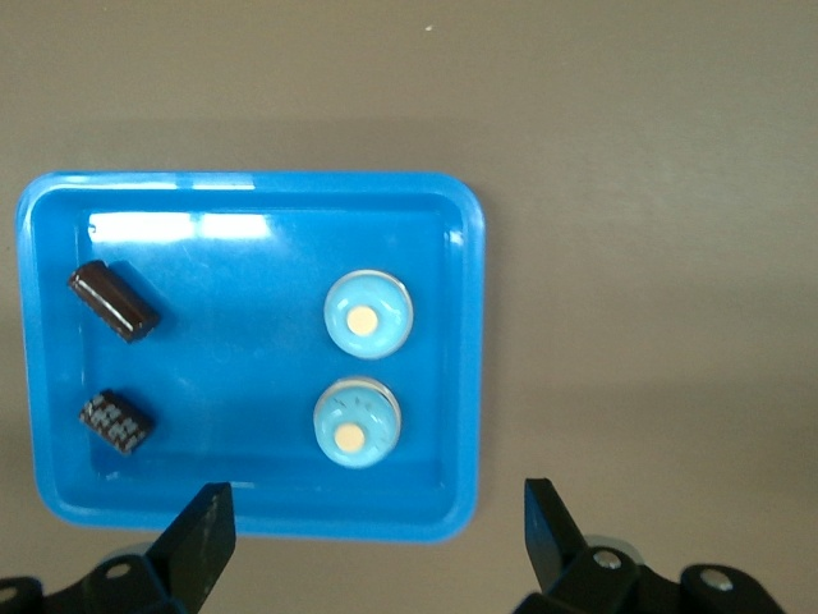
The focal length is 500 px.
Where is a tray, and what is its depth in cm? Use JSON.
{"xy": [465, 320], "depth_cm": 33.9}
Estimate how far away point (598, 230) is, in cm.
35.7
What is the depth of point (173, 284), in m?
0.38
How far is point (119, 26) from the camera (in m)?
0.36
